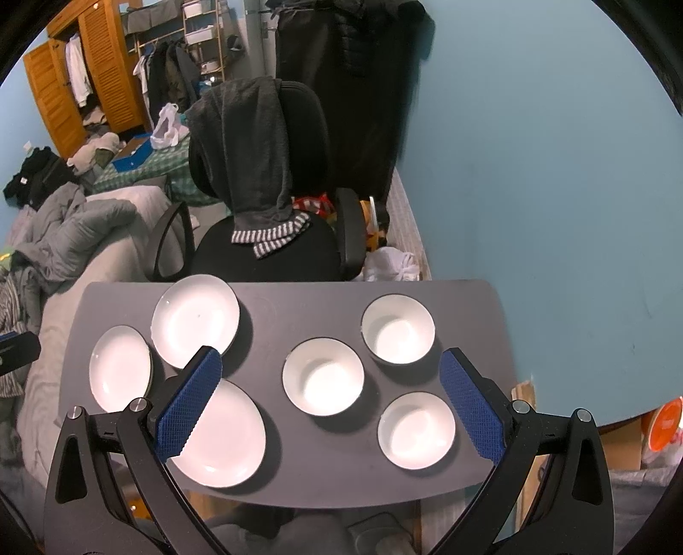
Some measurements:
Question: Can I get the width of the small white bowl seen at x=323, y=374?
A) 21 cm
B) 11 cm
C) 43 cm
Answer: B)

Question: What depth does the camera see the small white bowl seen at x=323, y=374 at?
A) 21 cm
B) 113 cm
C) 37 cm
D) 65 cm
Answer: C)

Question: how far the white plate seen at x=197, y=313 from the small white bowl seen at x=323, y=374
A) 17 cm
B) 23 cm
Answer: B)

